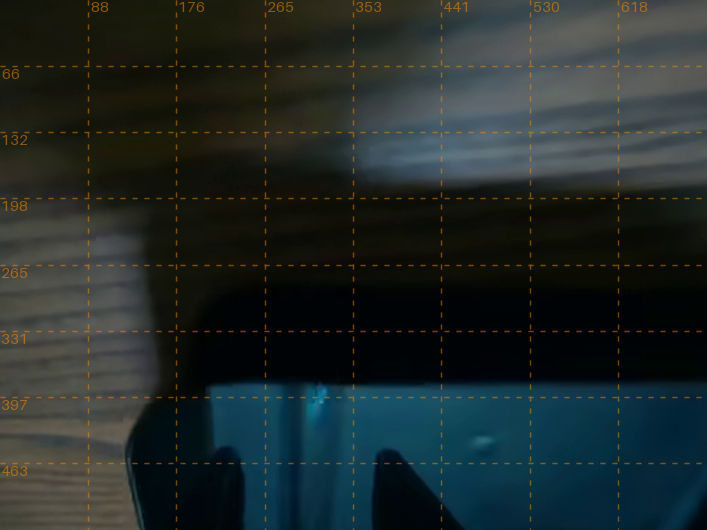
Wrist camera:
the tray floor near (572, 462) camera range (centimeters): 17.7
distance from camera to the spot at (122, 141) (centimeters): 11.3
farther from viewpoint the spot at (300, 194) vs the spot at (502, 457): spot at (502, 457)
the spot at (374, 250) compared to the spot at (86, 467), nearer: spot at (374, 250)
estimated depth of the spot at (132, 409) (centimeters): 15.0
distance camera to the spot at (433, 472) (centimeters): 17.1
